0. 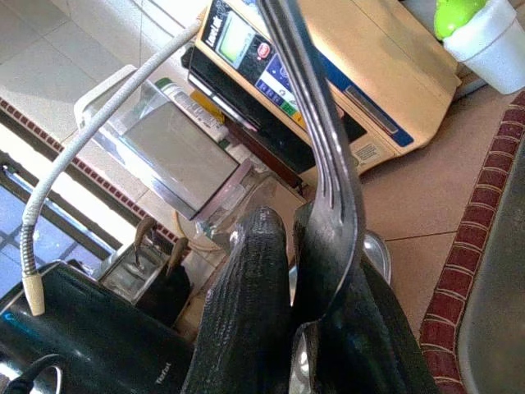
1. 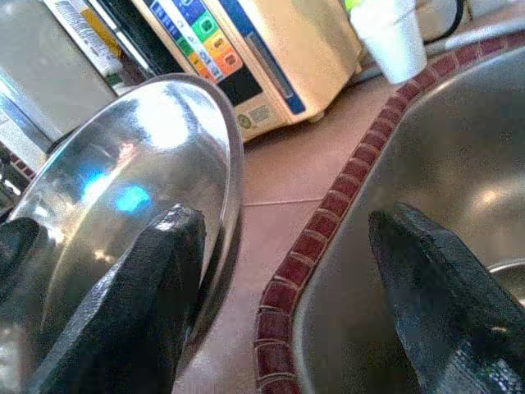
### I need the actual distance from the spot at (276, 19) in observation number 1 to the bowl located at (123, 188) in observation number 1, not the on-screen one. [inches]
roughly 8.1 in

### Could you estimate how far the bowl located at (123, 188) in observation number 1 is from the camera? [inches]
roughly 8.3 in

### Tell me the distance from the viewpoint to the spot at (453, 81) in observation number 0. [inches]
roughly 14.8 in

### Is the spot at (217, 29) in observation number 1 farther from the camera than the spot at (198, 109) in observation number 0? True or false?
false

